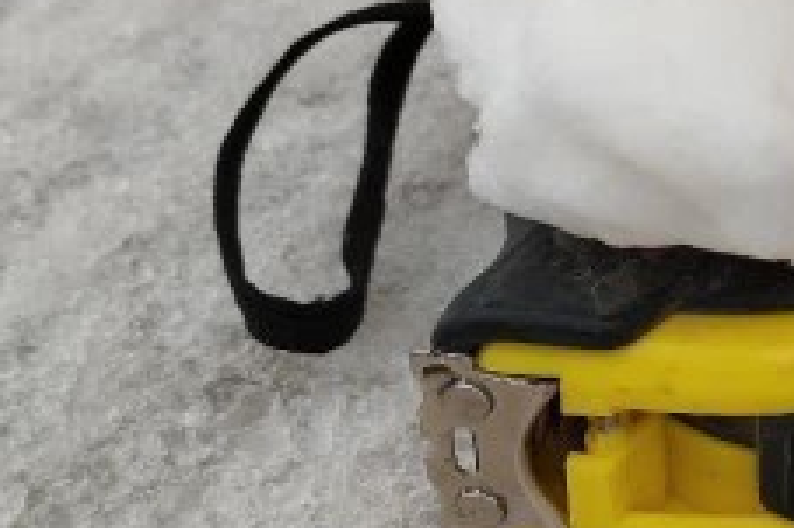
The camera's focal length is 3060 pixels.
- So how far away from us is the black rubber casing at pixel 722,284 in this picture? Tell me briefly.
- 32.9 centimetres, roughly.
- Which is the more distant of the spot at pixel 694,5 and the strap loop at pixel 365,197? Answer in a sentence.
- My answer is the strap loop at pixel 365,197.
- Along the viewing direction, how far away is the spot at pixel 47,417? Tell me briefly.
- Roughly 38.7 centimetres from the viewpoint.
- Let me know the depth of the spot at pixel 683,124. Tell me briefly.
- About 31.3 centimetres from the camera.
- Guess how far the spot at pixel 736,498 is from the lens. Answer in a sentence.
- That's 34.3 centimetres.
